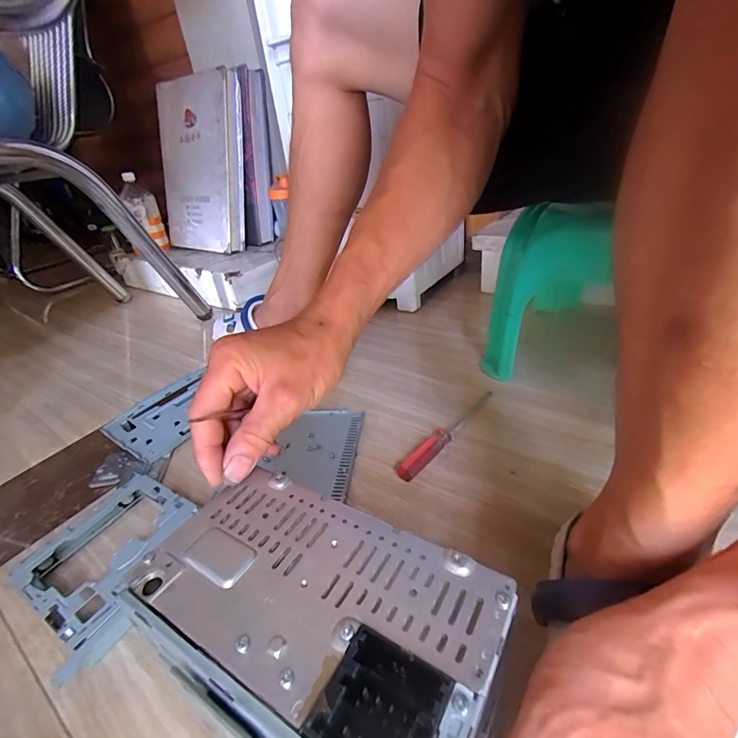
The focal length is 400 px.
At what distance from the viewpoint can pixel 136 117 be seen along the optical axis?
1.38 m

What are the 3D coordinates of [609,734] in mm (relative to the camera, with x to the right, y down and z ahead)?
(81, 123, 136)

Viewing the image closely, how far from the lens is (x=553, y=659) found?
16.0 cm

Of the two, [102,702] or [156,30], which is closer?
[102,702]

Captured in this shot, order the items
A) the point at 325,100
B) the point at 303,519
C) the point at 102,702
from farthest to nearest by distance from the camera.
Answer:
the point at 325,100 > the point at 102,702 > the point at 303,519

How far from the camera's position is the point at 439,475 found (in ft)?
1.47

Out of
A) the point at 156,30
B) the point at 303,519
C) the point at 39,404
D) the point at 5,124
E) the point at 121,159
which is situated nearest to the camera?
the point at 303,519

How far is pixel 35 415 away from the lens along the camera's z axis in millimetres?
660

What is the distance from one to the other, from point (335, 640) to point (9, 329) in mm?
1234

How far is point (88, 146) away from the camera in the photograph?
118.6 cm

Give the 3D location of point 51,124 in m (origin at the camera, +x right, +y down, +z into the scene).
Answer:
(-0.549, -0.424, 0.699)

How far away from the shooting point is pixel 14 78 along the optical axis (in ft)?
1.89

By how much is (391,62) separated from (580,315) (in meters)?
0.46

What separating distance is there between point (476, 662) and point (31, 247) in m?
2.14

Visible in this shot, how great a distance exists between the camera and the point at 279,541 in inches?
8.66

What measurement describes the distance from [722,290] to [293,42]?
1.788ft

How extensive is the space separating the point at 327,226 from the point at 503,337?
293 mm

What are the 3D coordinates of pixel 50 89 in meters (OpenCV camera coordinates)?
(-0.545, -0.478, 0.691)

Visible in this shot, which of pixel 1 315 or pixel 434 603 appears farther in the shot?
pixel 1 315

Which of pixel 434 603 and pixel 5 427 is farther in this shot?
pixel 5 427

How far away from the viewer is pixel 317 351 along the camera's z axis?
0.27 m

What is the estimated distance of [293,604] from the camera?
188mm

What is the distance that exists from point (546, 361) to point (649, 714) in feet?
1.91
